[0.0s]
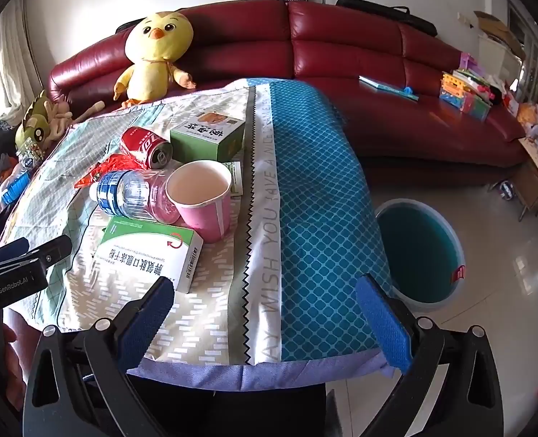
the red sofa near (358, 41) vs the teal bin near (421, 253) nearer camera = the teal bin
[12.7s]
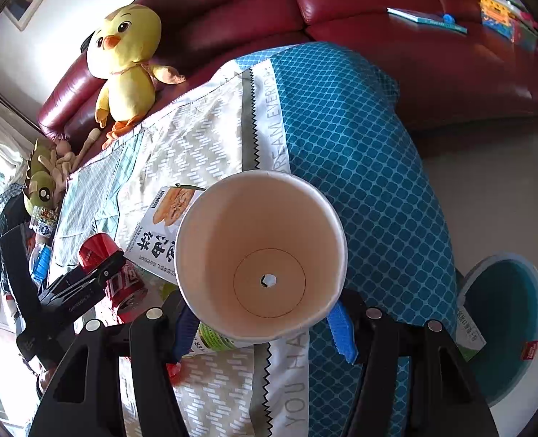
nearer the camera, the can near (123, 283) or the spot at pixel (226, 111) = the can near (123, 283)
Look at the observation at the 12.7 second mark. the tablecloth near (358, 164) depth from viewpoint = 211 millimeters
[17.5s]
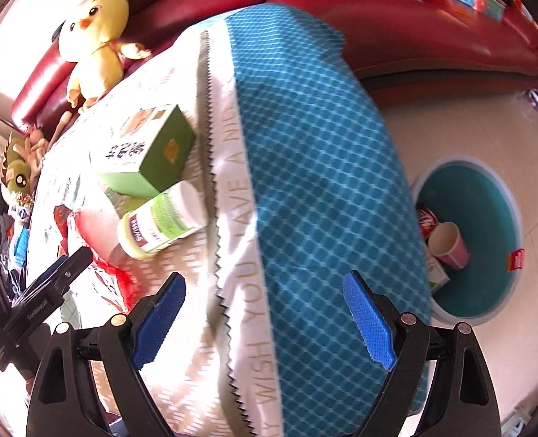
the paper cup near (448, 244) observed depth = 305 millimeters
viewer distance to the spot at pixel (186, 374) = 178 millimeters
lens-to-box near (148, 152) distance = 187 millimeters
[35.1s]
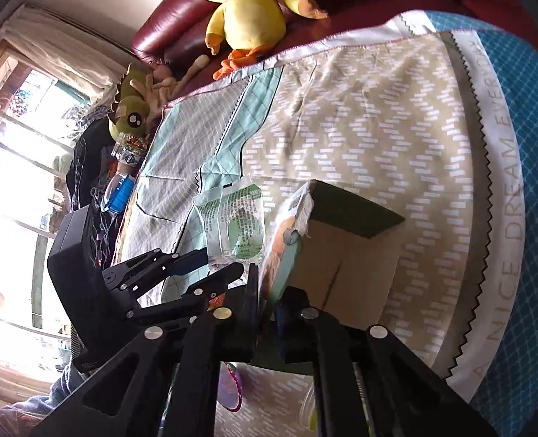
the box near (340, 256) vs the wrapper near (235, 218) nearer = the box
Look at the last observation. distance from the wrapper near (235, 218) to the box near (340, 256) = 99 millimeters
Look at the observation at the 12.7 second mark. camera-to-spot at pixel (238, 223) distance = 98 millimeters
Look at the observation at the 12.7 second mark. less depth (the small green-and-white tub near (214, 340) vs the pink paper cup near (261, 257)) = the pink paper cup
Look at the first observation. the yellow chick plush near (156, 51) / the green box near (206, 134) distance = 772 millimeters
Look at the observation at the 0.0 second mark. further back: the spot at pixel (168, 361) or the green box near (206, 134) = the green box near (206, 134)
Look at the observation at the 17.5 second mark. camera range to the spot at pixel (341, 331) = 156 millimeters
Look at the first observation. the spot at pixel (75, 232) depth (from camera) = 284 millimeters
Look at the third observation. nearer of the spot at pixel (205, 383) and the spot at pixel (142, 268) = the spot at pixel (205, 383)
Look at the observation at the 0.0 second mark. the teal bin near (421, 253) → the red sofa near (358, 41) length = 1180 millimeters
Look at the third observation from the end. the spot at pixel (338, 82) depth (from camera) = 249 millimeters
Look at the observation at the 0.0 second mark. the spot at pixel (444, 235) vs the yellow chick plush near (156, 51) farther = the yellow chick plush near (156, 51)
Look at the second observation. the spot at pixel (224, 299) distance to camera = 91 millimeters
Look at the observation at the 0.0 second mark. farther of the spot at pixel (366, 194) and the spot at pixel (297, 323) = the spot at pixel (366, 194)
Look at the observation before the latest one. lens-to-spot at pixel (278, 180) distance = 210 millimeters
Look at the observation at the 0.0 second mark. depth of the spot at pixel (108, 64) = 780 millimeters
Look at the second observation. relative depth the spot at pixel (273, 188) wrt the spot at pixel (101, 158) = -406 millimeters
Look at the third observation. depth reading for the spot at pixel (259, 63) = 253 millimeters
